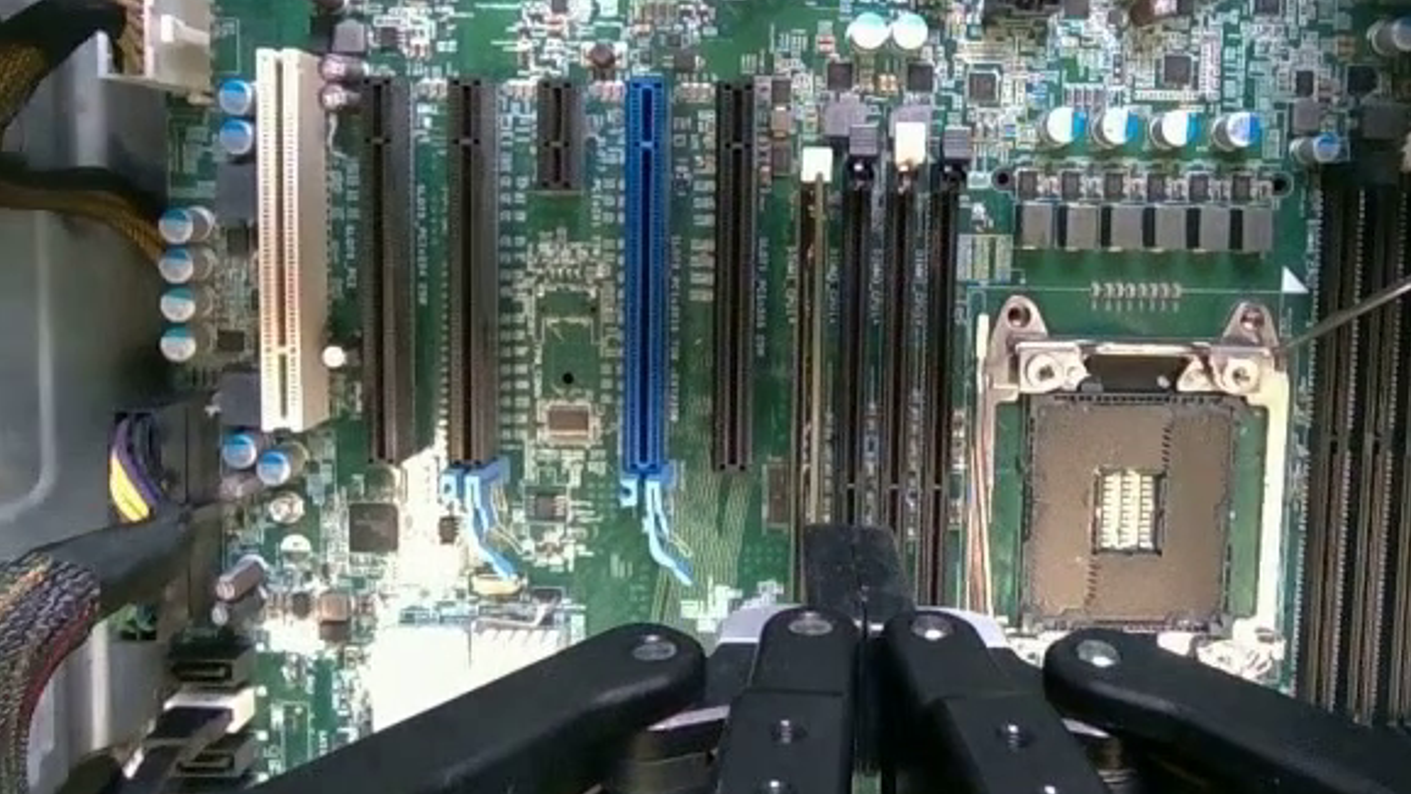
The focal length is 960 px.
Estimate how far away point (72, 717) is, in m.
0.216
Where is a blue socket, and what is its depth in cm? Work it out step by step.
Location: (643, 282)
Opposite edges: (643, 480), (648, 77)
Apparent size = √((648 − 643)² + (480 − 77)²) = 403 px
Physical size ≈ 9.2 cm
Distance from the camera = focal length × physical size / apparent size = 960 × 9.2 / 403 = 21.9 cm
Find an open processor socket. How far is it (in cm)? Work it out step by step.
Location: (1126, 499)
Opposite edges: (1026, 474), (1285, 481)
Apparent size = √((1285 − 1026)² + (481 − 474)²) = 259 px
Physical size ≈ 6.3 cm
Distance from the camera = focal length × physical size / apparent size = 960 × 6.3 / 259 = 23.4 cm
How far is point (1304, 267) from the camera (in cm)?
22.9
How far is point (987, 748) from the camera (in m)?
0.083
